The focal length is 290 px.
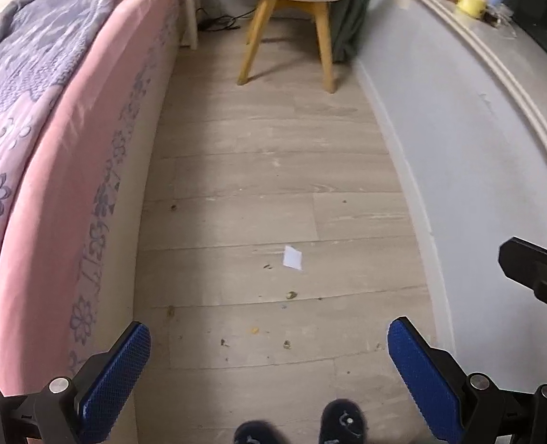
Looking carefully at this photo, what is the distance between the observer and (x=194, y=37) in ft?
4.196

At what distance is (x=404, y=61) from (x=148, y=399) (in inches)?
53.28

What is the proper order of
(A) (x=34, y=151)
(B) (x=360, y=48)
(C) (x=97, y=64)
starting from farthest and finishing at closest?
(B) (x=360, y=48) > (C) (x=97, y=64) > (A) (x=34, y=151)

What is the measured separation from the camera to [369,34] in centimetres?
107.6

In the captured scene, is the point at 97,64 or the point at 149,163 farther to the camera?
the point at 149,163

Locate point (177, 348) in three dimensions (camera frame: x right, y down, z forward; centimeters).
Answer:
(-25.5, 33.4, 70.3)

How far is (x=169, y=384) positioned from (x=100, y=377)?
73.5 cm

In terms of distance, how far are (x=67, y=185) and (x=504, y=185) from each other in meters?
0.907

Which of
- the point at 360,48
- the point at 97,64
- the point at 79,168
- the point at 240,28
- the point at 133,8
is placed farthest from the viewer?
the point at 240,28

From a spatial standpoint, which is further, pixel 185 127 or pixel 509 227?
pixel 185 127

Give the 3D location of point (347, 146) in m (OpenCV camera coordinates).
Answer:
(0.275, -0.285, 1.056)

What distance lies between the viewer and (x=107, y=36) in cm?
57.7

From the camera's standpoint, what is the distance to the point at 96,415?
0.193 ft

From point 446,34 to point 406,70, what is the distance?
0.266 meters

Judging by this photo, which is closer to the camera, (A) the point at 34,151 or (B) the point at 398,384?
(A) the point at 34,151

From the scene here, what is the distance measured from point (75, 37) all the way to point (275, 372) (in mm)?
1092

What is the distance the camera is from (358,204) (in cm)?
94.3

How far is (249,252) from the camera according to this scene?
33.07 inches

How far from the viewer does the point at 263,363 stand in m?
0.704

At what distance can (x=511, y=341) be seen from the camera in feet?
1.549

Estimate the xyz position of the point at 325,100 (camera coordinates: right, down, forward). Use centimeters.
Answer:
(22.1, -52.3, 117.3)

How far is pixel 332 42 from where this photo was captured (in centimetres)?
121.3

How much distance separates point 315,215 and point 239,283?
1.039 ft
